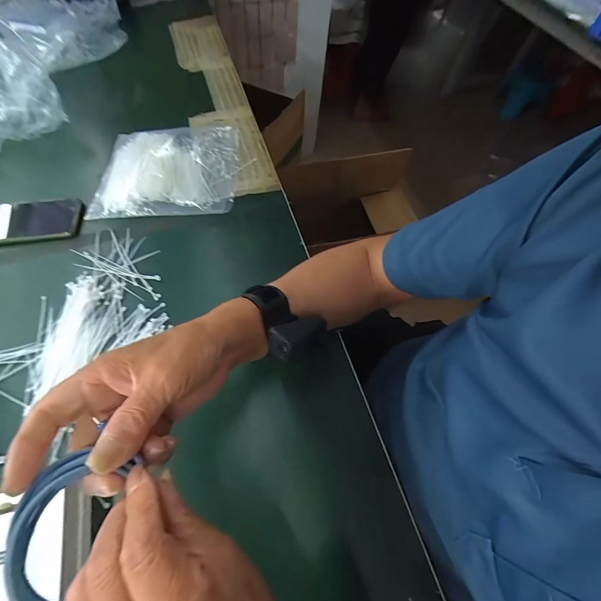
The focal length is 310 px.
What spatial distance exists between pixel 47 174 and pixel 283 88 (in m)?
1.123

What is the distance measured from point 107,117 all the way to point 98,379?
0.698m

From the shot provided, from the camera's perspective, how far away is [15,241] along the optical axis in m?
0.424

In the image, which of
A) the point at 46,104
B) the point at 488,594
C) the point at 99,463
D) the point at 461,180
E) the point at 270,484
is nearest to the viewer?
the point at 99,463

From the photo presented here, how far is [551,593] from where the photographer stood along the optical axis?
0.189 metres

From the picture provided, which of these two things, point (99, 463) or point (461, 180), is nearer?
point (99, 463)

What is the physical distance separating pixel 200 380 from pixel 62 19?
948 millimetres

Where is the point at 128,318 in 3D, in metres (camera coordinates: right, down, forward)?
(-0.227, 0.023, 0.388)

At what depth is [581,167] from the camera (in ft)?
0.653

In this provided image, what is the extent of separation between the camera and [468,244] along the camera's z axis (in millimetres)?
270

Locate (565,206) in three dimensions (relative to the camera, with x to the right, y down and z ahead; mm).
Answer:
(168, -61, 205)

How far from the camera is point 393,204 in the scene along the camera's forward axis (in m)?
1.185

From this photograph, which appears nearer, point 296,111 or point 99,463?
point 99,463

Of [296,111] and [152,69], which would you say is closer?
[152,69]

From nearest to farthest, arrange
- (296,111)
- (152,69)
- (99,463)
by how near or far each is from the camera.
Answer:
(99,463), (152,69), (296,111)

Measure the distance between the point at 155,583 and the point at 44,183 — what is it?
2.376 ft

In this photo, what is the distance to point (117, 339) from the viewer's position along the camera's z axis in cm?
37.1

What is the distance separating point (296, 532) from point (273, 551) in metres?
0.028

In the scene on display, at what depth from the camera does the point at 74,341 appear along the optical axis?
1.196 ft

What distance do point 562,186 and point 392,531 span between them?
1.098ft

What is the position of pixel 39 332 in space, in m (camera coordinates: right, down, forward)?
(-0.335, 0.040, 0.372)

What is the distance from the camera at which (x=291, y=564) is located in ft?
0.984

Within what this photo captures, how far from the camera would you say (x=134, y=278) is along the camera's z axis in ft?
1.340
